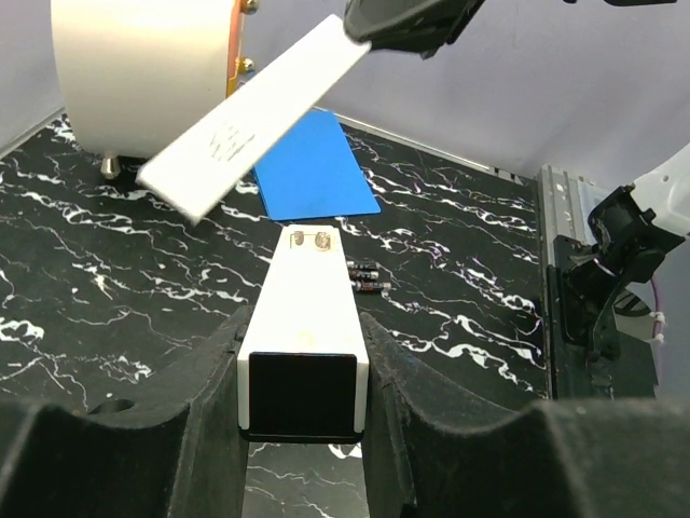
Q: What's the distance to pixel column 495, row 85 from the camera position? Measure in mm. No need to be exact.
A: Approximately 769mm
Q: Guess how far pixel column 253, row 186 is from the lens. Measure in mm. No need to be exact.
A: Approximately 627mm
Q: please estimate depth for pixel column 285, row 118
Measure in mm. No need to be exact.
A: Approximately 206mm
